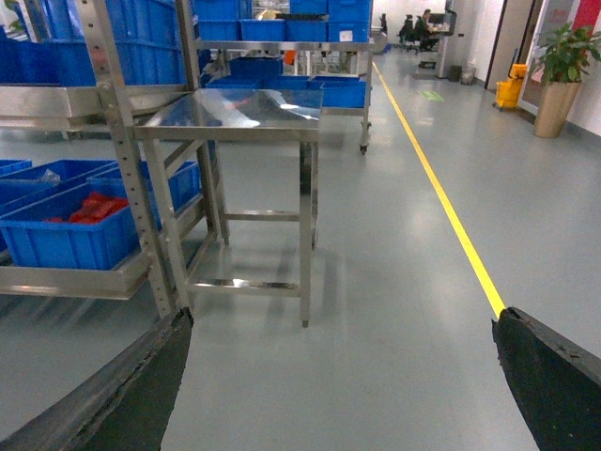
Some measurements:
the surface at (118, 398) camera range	6.7 centimeters.
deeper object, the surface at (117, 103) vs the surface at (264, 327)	The surface at (264, 327).
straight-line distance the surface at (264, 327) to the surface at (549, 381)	143.5 centimeters.
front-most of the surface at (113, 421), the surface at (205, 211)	The surface at (113, 421).
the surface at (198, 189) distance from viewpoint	198.3 centimeters.
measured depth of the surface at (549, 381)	8.1 centimeters.
